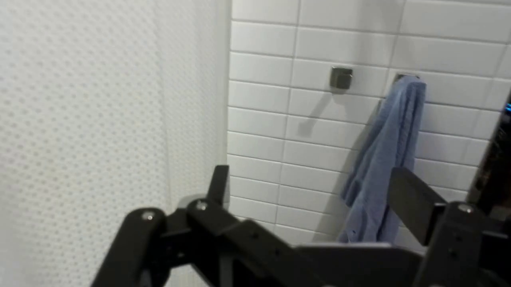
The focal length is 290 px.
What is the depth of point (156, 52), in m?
0.28
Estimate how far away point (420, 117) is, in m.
0.76
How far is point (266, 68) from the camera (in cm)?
88.4
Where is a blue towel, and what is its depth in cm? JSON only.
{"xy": [383, 159], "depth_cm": 78.6}
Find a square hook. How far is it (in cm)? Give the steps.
Location: (341, 77)
Endpoints: (339, 89), (342, 67)
Span in pixels = √((342 − 339)² + (89 − 67)²) = 22 px
True span ≈ 6.1 cm
Distance = focal length × true span ÷ span in pixels = 290 × 6.1 ÷ 22 = 80.4 cm
